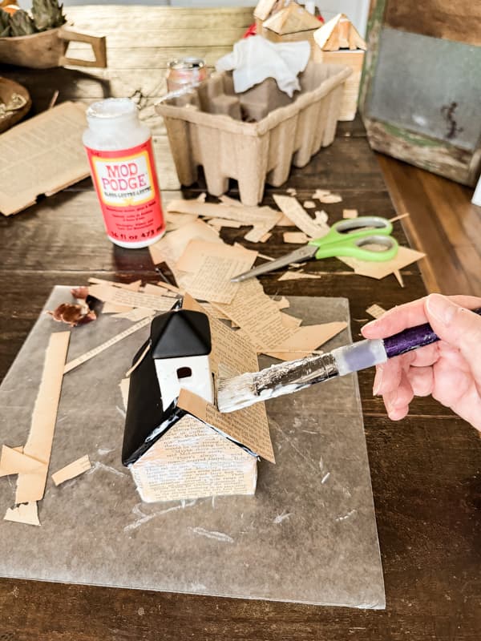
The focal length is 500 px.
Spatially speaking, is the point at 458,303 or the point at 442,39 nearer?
the point at 458,303

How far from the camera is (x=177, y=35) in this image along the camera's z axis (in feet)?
4.99

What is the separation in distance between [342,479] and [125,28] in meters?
1.65

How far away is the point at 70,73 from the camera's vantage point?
131cm

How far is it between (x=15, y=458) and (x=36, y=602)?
140mm

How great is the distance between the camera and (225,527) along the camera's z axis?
0.41 meters

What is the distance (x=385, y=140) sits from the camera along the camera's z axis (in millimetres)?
1311

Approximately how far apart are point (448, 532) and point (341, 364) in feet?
0.56

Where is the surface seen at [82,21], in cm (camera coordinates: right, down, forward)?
(-51, -98, 162)

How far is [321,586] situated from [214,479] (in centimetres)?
11

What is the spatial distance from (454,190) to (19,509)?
3.89ft

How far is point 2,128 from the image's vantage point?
0.95 metres

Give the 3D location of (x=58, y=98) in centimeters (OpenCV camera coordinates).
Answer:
(-43, -52, 117)

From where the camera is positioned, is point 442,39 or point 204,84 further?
point 442,39

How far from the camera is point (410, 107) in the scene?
47.4 inches

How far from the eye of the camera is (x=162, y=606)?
0.37 meters

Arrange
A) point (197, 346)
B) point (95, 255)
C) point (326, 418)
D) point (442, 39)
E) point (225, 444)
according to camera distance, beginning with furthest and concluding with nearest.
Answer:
1. point (442, 39)
2. point (95, 255)
3. point (326, 418)
4. point (225, 444)
5. point (197, 346)

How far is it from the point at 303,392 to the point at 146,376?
0.18 meters

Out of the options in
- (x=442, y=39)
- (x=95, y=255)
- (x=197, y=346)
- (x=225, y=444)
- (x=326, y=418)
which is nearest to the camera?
(x=197, y=346)

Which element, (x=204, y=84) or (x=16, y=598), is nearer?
(x=16, y=598)

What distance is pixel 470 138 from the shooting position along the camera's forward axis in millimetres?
1128

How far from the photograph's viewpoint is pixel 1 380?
1.82 ft

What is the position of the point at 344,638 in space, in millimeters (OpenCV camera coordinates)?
(73, 224, 349)
